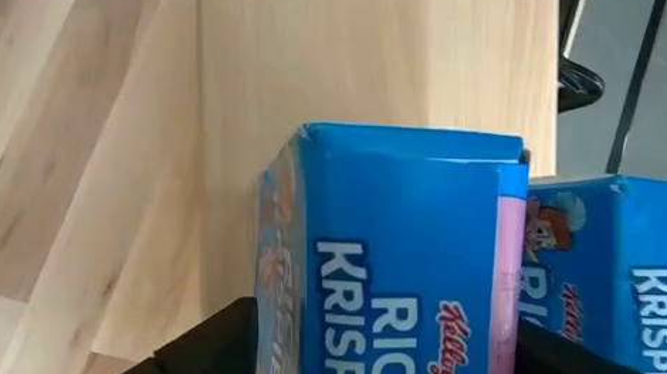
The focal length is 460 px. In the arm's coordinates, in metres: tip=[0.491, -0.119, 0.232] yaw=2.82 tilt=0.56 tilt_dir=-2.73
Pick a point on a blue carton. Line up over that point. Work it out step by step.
Blue carton: pixel (396, 306)
Spot straight below the gripper: (255, 283)
Gap right in the picture: about -0.015 m, ignoring height (the point only appears right of the landing spot because of the viewpoint)
Gap up in the picture: about 0.008 m, ignoring height (the point only appears below the landing spot because of the viewpoint)
Picture right, in the arm's axes = (cos(yaw), sin(yaw)) = (cos(2.82), sin(2.82)) = (-0.949, 0.316)
Picture up, in the arm's axes = (-sin(yaw), cos(yaw)) = (-0.316, -0.949)
Move = gap right * picture right + gap up * picture up = -0.015 * (-0.949, 0.316) + 0.008 * (-0.316, -0.949) = (0.012, -0.012) m
Target = tip + move = (0.491, -0.119) + (0.012, -0.012) = (0.503, -0.131) m
Distance to move = sqrt(0.012^2 + (-0.012)^2) = 0.017 m
Lined up before moving (within 0.02 m)? 0.017 < 0.02, so yes
